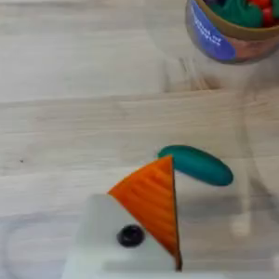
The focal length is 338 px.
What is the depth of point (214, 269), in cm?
39.7
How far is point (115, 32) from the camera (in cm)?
44.4
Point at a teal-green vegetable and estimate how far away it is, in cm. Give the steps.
Position in the image: (195, 164)
Opposite edges: (162, 148), (233, 179)
Span in pixels = sqrt((233 - 162)^2 + (179 - 148)^2) = 77 px
Real span ≈ 9.0 cm
Depth = focal length * real span / span in pixels = 338 * 9.0 / 77 = 39.5 cm
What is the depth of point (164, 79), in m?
0.434
